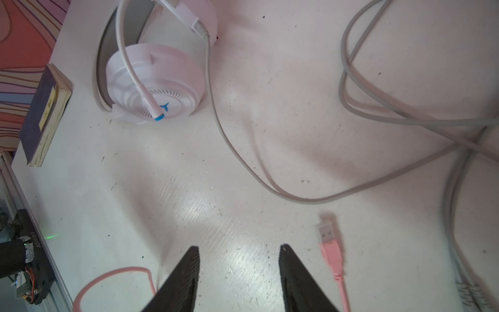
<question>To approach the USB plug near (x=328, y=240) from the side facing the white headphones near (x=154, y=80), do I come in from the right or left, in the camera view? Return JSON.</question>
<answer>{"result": "left"}</answer>
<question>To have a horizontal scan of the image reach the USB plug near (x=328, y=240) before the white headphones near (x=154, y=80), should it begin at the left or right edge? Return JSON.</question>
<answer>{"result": "right"}</answer>
